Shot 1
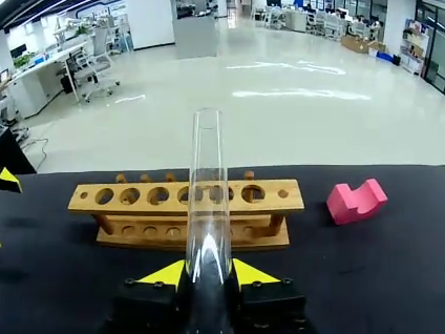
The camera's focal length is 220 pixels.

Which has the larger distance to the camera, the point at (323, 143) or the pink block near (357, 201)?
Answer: the point at (323, 143)
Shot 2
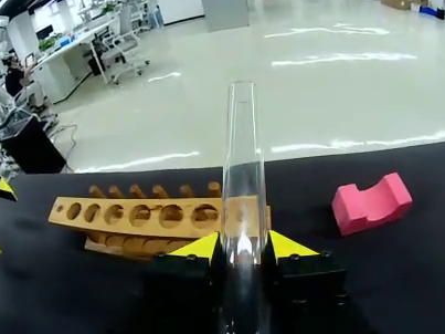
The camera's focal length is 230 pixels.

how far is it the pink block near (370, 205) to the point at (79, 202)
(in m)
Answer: about 0.30 m
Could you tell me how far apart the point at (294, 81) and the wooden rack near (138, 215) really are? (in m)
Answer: about 2.04 m
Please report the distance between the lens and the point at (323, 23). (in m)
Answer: about 2.85 m
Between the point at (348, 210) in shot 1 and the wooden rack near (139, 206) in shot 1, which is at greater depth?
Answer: the point at (348, 210) in shot 1
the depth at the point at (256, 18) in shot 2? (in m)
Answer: about 3.43 m
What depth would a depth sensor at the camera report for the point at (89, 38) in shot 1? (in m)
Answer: about 2.87 m
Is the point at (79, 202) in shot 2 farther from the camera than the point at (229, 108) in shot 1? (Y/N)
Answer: N
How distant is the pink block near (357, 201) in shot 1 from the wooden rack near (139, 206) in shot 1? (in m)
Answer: about 0.26 m
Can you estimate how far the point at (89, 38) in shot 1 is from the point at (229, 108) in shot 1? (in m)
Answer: about 2.98 m
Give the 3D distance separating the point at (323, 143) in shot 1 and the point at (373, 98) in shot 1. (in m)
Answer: about 1.71 m
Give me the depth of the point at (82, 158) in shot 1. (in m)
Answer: about 1.64 m
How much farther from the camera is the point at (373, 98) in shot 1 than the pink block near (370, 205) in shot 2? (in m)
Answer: 2.32 m
